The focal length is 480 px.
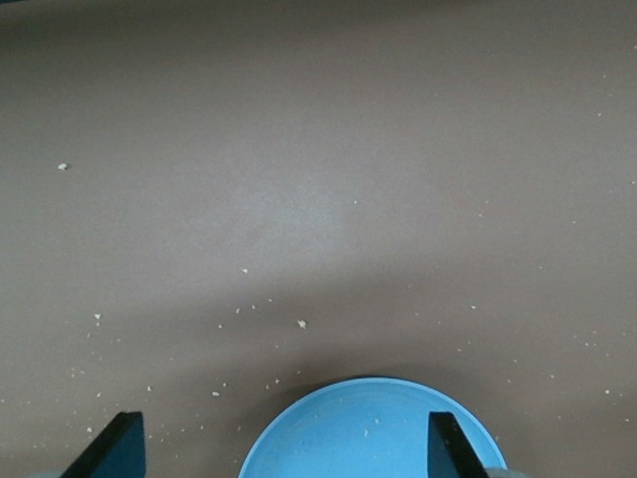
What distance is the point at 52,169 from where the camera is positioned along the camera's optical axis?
13.78 inches

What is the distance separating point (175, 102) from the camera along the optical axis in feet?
1.168

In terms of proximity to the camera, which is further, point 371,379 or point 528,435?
point 528,435

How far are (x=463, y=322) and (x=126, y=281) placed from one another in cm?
25.4

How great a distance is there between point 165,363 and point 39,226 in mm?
136

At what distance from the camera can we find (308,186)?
0.360 metres

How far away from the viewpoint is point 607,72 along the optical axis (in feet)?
1.231

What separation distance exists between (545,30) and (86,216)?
378mm

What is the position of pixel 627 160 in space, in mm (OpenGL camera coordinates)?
(243, 61, -375)

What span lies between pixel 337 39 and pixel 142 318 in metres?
0.254

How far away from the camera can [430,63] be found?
367mm

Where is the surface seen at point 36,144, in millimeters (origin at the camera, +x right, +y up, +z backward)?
(-207, 69, -350)

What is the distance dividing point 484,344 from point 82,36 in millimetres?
380

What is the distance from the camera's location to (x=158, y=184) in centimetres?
35.4

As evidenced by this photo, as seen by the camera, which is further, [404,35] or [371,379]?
[404,35]

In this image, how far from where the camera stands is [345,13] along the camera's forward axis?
36.5 cm

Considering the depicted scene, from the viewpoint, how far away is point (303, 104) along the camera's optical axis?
361mm

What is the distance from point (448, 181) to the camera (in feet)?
1.202

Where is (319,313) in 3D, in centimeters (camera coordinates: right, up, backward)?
(0.1, -5.5, -35.8)

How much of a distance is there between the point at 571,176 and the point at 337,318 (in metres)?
0.213
